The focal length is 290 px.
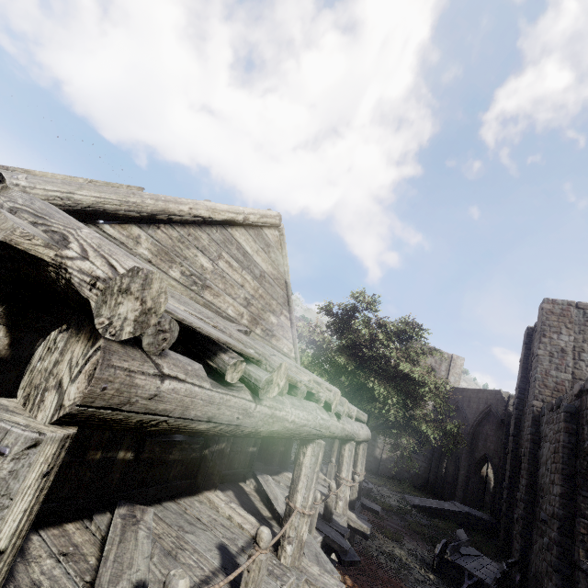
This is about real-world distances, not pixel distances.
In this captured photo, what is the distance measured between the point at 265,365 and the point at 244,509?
13.8 feet

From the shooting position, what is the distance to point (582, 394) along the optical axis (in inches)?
382

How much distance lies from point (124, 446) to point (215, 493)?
2.28 m

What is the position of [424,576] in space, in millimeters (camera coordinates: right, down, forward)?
(4650, 10105, 10516)

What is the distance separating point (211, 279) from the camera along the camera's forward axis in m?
5.79

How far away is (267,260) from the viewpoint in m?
7.29

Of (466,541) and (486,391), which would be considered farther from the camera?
(486,391)

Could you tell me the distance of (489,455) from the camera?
23.2 metres

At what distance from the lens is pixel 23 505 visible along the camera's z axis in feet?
4.33

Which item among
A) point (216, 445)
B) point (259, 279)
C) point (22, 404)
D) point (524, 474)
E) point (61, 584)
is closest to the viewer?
point (22, 404)

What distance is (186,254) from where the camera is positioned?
16.9ft

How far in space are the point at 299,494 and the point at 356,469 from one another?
6.61 meters

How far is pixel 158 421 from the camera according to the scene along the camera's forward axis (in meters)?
1.99

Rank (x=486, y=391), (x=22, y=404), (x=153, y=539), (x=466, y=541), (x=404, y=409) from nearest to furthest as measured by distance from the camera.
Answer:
1. (x=22, y=404)
2. (x=153, y=539)
3. (x=466, y=541)
4. (x=404, y=409)
5. (x=486, y=391)

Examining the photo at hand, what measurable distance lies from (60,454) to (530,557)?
18290mm

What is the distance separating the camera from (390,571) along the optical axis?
33.1ft

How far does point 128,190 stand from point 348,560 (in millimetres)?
8351

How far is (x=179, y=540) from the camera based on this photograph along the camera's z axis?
4.02 m

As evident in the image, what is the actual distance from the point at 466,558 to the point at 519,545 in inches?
142

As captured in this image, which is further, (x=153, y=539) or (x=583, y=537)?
(x=583, y=537)

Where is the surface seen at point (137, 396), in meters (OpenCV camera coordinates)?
(-0.94, 0.61, 1.76)

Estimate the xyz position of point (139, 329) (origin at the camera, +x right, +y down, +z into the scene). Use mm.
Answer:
(-932, 213, 1771)

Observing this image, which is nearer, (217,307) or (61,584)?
(61,584)
